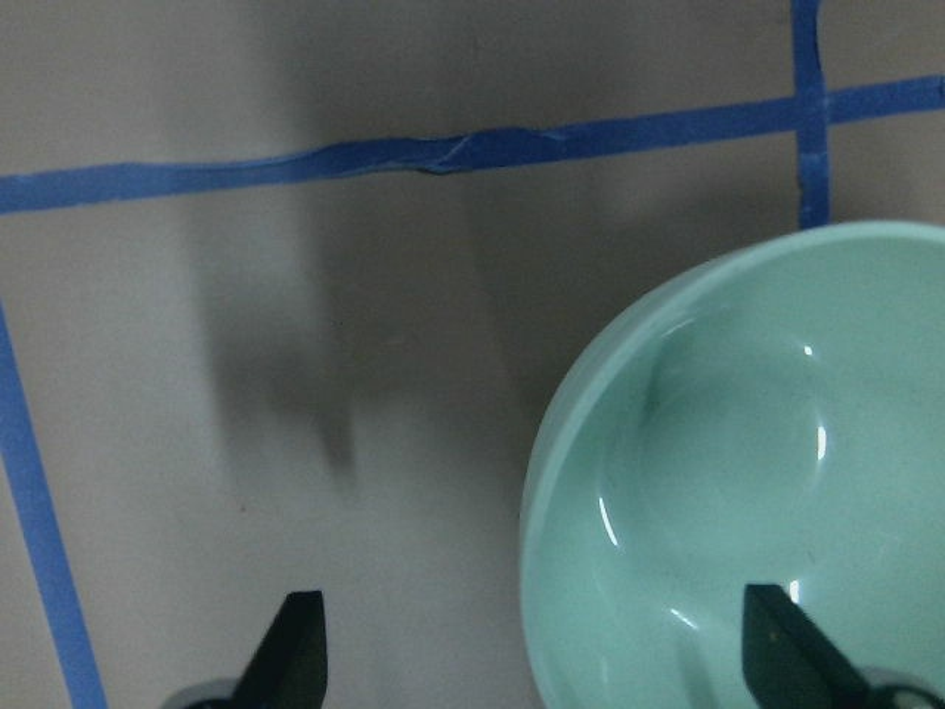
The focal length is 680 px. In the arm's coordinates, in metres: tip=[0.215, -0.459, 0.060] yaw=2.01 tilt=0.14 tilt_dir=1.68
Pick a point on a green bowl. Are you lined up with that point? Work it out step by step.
Green bowl: pixel (743, 435)
Where the gripper would land: (529, 602)
Gap right in the picture ≈ 0.077 m
Gap up in the picture ≈ 0.023 m
Picture right, in the arm's axes = (cos(yaw), sin(yaw)) = (cos(2.01), sin(2.01)) = (-0.425, 0.905)
Picture up, in the arm's axes = (-sin(yaw), cos(yaw)) = (-0.905, -0.425)
Move = gap right × picture right + gap up × picture up = 0.077 × (-0.425, 0.905) + 0.023 × (-0.905, -0.425) = (-0.054, 0.060) m
New position = tip + move = (0.215, -0.459) + (-0.054, 0.060) = (0.161, -0.399) m
Distance to move = √((-0.054)² + 0.060²) = 0.081 m
Lined up (within 0.02 m)? 0.081 ≥ 0.02, so no
